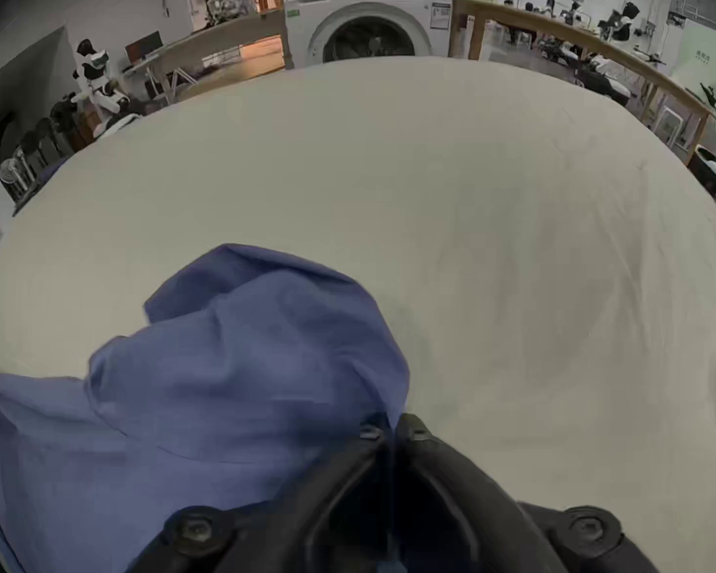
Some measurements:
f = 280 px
What's the front-to-back distance from the point at <292, 163> to the point at <183, 147>, relative to the camera? -> 74 mm
Distance of the point at <336, 142> relative to the point at <292, 163>? -> 47 mm
Tell me which of the point at <465, 142> and the point at <349, 119> sits nearer to the lens. -> the point at <465, 142>
Report the depth value at the point at <222, 163>. -> 250 mm
Taking depth into account, what's the distance between the point at <349, 119> and the point at <183, 147>? -> 231 mm
I want to know how far the point at <313, 172> is from the camera. -> 216 mm
I need the actual distance from the point at <222, 163> to the point at <313, 172>, not the on-screen one. -> 114 mm
